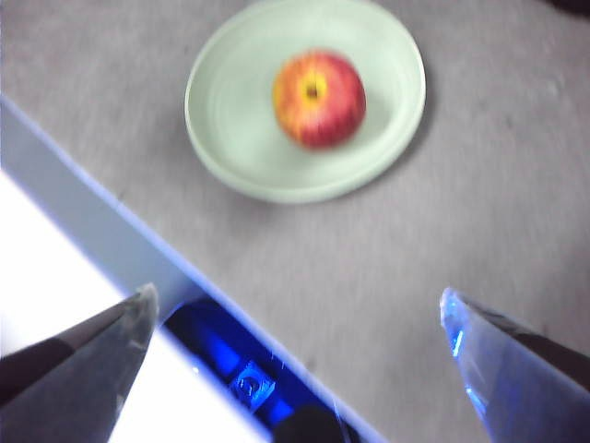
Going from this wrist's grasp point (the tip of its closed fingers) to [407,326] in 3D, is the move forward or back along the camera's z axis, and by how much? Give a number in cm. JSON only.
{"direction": "forward", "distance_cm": 16.3}

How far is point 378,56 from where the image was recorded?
36.1 centimetres

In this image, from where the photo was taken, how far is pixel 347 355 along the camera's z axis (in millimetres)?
297

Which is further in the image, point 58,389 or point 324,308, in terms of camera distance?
point 324,308

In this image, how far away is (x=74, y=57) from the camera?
42.2 cm

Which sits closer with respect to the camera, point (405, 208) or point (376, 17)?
point (405, 208)

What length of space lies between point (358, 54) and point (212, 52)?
12.9cm

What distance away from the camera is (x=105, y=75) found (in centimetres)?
40.9

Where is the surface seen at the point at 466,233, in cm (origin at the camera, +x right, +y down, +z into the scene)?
(12.3, 1.0, 31.1)

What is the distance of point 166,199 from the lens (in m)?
0.356

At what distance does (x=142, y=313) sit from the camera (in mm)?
115

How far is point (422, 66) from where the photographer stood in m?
0.332

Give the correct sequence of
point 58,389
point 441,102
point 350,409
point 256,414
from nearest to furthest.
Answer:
1. point 58,389
2. point 350,409
3. point 256,414
4. point 441,102

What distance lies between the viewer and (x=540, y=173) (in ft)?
1.038

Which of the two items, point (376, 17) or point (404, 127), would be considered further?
point (376, 17)

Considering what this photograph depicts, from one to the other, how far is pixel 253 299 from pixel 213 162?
11.6 cm

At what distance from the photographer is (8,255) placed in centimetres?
36.8

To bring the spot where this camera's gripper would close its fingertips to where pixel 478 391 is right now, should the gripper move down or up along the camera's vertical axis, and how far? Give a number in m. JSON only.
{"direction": "down", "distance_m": 0.020}

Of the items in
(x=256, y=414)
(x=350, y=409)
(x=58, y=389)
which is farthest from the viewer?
(x=256, y=414)

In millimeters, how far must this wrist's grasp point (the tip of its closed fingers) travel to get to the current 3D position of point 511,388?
62

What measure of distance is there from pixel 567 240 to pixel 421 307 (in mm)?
114

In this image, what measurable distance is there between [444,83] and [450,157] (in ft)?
0.227

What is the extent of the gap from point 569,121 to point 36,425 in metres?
0.376

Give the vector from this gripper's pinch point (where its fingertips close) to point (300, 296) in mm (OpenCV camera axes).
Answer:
(-1, 32, 181)

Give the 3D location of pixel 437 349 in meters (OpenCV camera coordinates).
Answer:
(0.094, 0.090, 0.289)

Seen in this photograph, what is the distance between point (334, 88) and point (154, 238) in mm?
190

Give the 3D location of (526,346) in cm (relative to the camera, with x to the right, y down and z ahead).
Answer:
(5.1, 2.9, 9.5)
